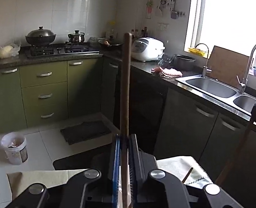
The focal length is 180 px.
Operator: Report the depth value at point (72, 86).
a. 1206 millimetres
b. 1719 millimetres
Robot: b
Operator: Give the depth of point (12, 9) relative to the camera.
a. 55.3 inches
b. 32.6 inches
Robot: a
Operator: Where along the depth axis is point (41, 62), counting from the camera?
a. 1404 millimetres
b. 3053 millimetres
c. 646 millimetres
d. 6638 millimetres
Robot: a
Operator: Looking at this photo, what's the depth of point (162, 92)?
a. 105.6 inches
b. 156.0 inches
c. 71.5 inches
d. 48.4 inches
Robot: d
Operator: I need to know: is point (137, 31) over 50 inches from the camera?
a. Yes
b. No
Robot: a
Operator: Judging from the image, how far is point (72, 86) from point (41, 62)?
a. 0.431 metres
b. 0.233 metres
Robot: a
